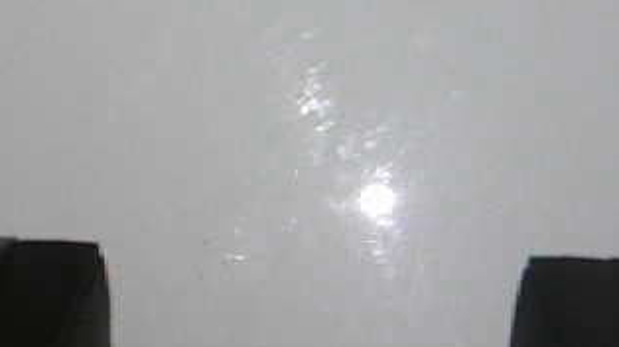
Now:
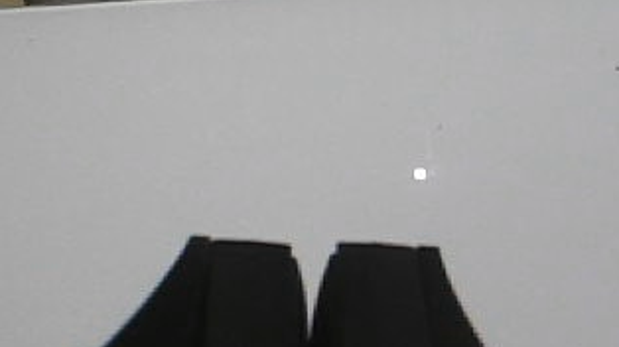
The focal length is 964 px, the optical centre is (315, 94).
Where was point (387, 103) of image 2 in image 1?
out of view
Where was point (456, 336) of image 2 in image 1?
on the gripper
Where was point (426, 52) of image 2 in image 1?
out of view
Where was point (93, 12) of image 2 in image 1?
out of view
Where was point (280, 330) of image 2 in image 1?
on the gripper
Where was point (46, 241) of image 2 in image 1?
out of view
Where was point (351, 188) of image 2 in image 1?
out of view
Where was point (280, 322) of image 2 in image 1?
on the gripper
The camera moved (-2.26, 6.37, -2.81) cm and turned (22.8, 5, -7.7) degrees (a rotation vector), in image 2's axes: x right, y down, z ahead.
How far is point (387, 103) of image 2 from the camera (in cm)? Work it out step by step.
In image 1: out of view, so can't triangulate
Depth ≈ 72.0 cm
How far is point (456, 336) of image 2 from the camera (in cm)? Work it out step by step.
In image 1: it moves with the camera, so can't triangulate
Depth ≈ 9.7 cm
